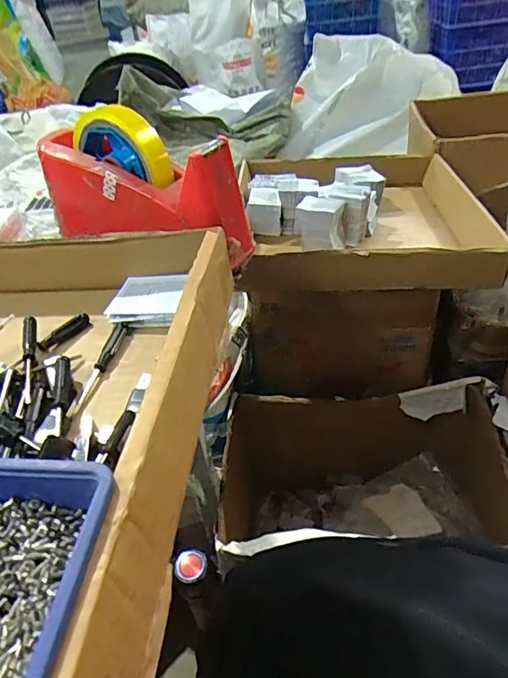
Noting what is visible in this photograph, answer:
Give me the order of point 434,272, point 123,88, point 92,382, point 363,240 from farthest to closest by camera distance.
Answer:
point 123,88 → point 363,240 → point 434,272 → point 92,382

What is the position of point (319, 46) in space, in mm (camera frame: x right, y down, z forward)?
(184, -815, 1351)

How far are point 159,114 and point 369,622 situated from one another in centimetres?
122.5

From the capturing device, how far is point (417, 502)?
0.793 meters

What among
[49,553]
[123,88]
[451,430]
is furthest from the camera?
[123,88]

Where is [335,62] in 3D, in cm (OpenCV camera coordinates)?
(21.8, -73.6, 128.9)

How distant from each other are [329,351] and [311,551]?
0.407 metres

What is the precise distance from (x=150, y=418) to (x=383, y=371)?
2.188 feet

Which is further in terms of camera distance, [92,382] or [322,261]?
[322,261]

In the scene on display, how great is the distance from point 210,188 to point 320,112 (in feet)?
3.348

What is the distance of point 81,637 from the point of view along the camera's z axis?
6.53 inches

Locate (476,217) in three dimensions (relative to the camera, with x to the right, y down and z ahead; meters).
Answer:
(0.319, -0.174, 0.694)

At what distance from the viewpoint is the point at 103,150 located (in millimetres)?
440

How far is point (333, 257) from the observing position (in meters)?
0.612

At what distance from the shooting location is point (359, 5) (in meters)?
2.397

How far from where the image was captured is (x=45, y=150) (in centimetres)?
43.0

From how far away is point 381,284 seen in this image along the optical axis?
2.064 feet

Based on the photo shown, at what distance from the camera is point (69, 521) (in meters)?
0.213

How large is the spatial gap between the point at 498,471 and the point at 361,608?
0.525 meters

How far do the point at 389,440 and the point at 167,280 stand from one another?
1.890 ft

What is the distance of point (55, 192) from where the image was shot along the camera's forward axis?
0.451 m

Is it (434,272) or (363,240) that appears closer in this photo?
(434,272)

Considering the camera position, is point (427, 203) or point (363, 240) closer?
point (363, 240)
